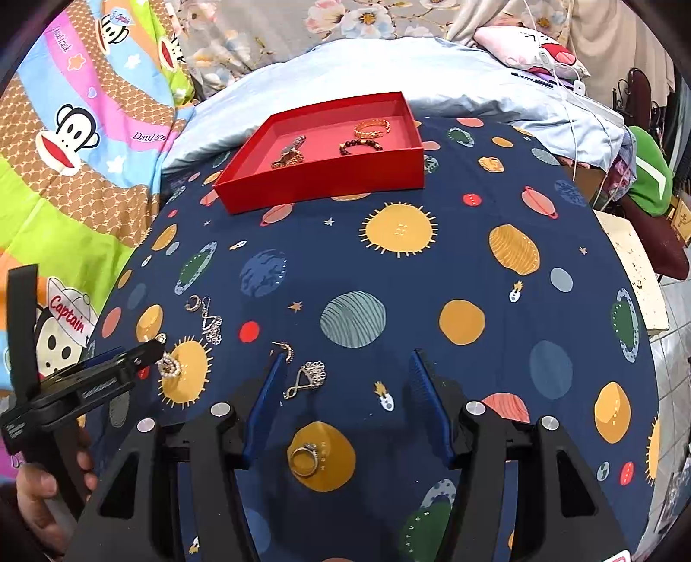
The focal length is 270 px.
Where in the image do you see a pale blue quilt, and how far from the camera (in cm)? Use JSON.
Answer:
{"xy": [346, 74], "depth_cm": 54.4}

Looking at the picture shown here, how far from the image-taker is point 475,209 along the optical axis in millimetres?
235

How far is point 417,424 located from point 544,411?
8.9cm

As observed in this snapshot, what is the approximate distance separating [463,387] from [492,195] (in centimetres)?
20.3

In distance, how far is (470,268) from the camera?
200mm

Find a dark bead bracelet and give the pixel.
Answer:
(361, 146)

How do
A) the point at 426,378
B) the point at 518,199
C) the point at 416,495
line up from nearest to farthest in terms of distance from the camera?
the point at 426,378 → the point at 416,495 → the point at 518,199

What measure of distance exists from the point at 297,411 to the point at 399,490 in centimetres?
8.6

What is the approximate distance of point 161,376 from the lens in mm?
202

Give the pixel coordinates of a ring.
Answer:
(305, 461)

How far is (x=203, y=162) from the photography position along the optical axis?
0.479 metres

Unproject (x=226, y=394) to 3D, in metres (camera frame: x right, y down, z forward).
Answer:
(-0.095, 0.081, 0.183)

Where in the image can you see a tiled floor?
(674, 346)

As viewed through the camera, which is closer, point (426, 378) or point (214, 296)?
point (426, 378)

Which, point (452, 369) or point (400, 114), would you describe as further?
point (400, 114)

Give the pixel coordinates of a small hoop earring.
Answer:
(286, 348)

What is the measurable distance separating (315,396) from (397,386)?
0.182ft

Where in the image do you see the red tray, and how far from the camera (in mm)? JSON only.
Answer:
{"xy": [324, 177], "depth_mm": 262}

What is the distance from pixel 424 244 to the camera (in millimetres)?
222

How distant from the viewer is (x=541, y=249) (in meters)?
0.195

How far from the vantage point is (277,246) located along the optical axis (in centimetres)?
25.9

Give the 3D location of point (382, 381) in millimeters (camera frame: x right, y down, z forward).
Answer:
(24, 59, 168)

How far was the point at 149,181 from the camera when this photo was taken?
42.9 centimetres
